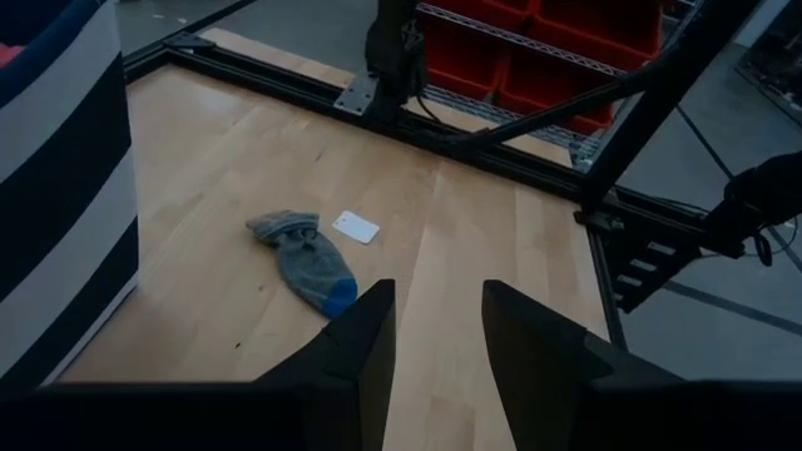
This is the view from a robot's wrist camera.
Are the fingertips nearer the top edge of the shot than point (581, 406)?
yes
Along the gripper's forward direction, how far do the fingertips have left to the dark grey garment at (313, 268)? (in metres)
0.28
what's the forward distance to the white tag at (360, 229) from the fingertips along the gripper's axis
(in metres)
0.37
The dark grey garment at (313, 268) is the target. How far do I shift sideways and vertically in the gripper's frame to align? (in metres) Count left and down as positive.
0.10, 0.13
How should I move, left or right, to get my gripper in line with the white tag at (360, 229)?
left
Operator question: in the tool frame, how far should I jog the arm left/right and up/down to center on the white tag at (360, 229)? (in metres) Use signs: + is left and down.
0.06, 0.11
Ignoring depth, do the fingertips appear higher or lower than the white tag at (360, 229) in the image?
lower
